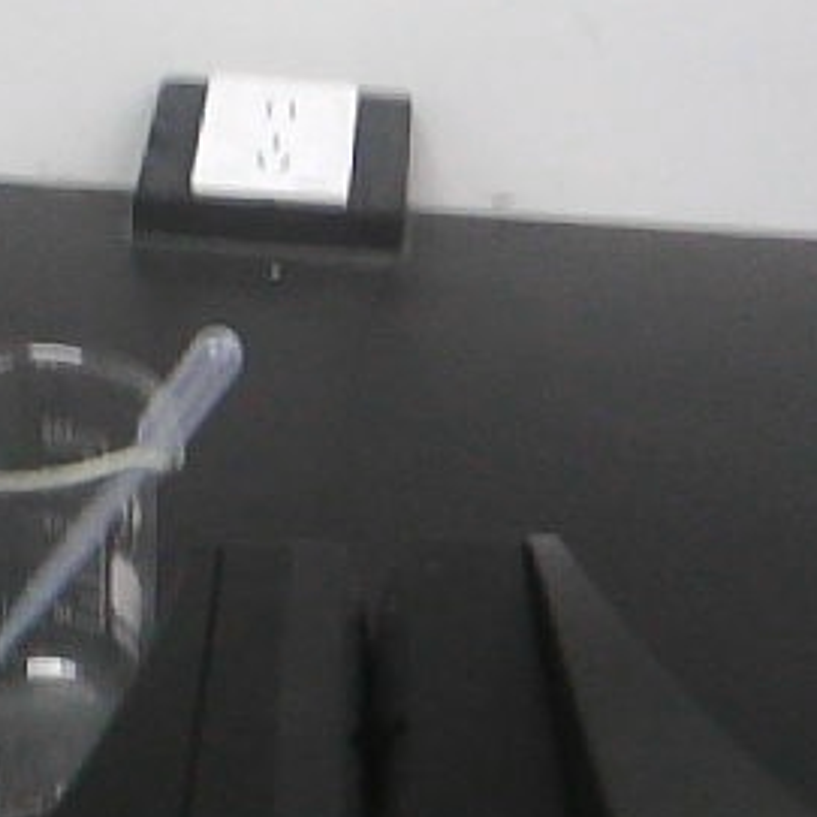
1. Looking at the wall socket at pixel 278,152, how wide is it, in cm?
about 8.7 cm
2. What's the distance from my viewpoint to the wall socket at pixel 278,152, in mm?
about 814 mm
